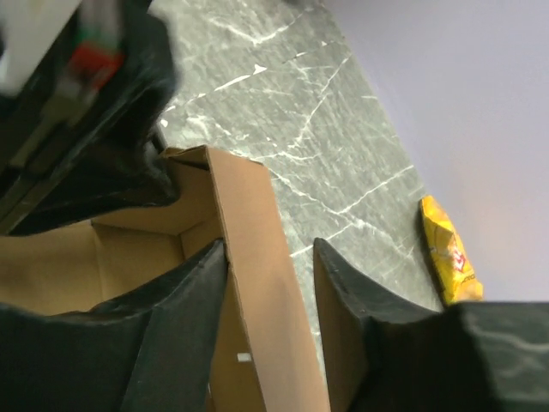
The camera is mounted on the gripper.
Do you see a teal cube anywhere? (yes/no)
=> no
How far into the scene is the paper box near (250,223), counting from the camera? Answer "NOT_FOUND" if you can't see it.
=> ~6.2 inches
